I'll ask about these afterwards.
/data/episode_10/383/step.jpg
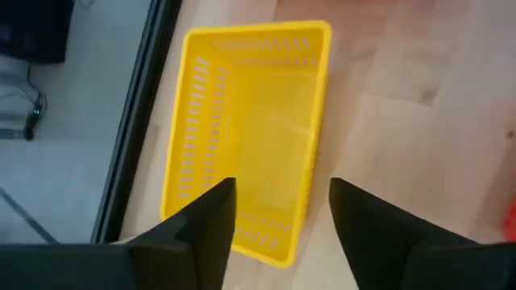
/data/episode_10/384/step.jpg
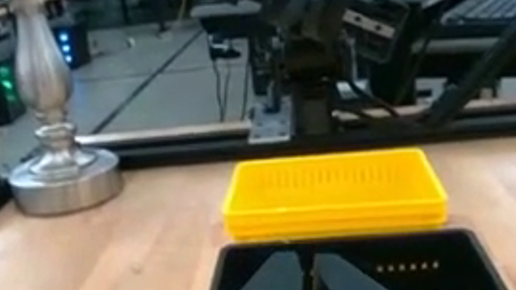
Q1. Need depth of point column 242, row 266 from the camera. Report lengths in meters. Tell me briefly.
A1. Looks like 0.390 metres.

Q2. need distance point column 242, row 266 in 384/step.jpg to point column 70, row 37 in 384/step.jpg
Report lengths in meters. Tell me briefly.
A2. Approximately 5.428 metres.

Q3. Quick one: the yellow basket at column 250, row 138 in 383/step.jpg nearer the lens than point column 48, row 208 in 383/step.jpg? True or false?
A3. true

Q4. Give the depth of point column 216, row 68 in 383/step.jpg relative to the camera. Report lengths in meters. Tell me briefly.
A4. 0.220 metres.

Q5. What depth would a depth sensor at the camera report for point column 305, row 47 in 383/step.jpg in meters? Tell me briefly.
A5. I'd say 0.178 metres.

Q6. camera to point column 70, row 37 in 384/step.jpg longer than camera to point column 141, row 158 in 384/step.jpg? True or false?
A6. true

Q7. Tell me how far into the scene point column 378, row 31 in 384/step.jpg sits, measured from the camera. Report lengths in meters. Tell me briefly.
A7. It's roughly 0.581 metres from the lens.

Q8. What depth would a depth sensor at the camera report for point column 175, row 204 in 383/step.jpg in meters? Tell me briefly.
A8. Roughly 0.205 metres from the viewpoint.

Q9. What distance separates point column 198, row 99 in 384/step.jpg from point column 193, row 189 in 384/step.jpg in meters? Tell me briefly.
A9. Looks like 3.739 metres.

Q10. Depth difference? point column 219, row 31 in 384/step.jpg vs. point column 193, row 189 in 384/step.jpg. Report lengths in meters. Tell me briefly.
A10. By about 0.480 metres.

